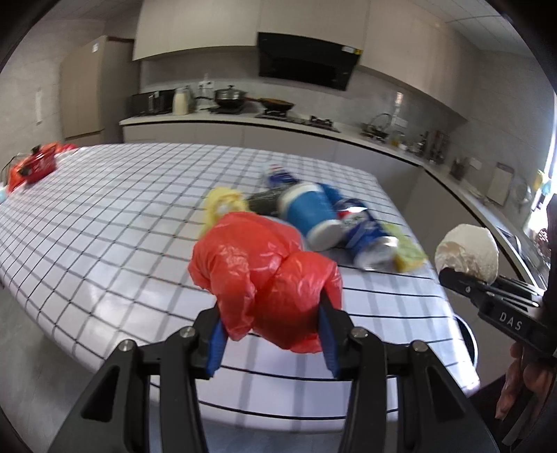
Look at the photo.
what is distance of point (129,104) to the camera
Options: 2.6 metres | 1.6 metres | 4.0 metres
=> 1.6 metres
If you measured from the camera, how much farther would point (319,74) be than point (194,269)?
Options: 0.8 metres | 1.4 metres
=> 1.4 metres
distance point (182,100) and point (431,116)
Options: 9.2 metres | 4.9 metres | 2.6 metres
=> 2.6 metres
Is point (298,128) at less than 0.6 metres from the camera?
Options: No | Yes
=> No
depth of point (182,100)
Options: 2.5 metres | 0.5 metres | 0.8 metres | 1.5 metres
=> 1.5 metres
